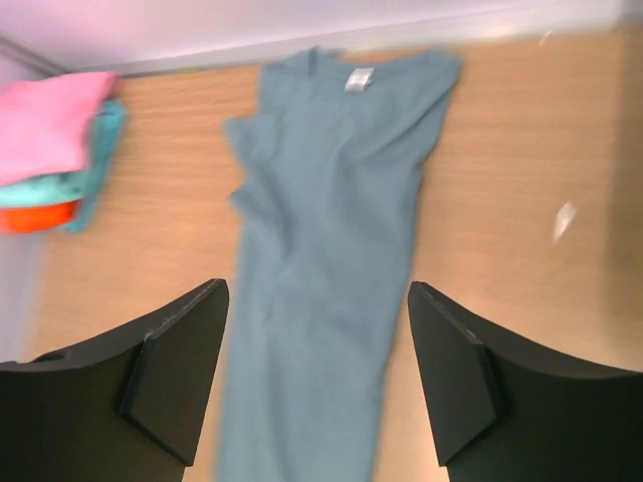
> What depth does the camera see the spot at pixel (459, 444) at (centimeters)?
It's 9.3 centimetres away.
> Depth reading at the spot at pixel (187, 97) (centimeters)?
59.6 centimetres.
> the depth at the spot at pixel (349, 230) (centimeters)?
Close to 45.2 centimetres.
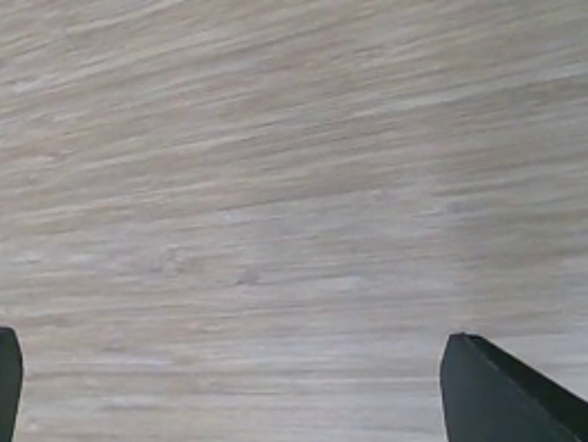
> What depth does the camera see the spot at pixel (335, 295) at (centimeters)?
It's 30.1 centimetres away.
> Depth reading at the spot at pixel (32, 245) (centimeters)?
37.2 centimetres.
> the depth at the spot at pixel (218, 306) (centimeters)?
Close to 32.5 centimetres.
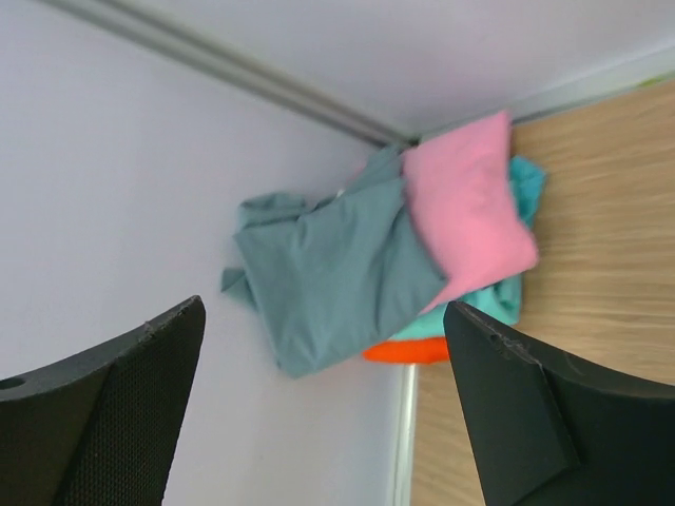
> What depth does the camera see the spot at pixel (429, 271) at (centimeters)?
It's 40.8 centimetres away.
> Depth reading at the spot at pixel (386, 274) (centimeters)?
44.6 centimetres.
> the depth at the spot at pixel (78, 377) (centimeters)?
Close to 7.8 centimetres.
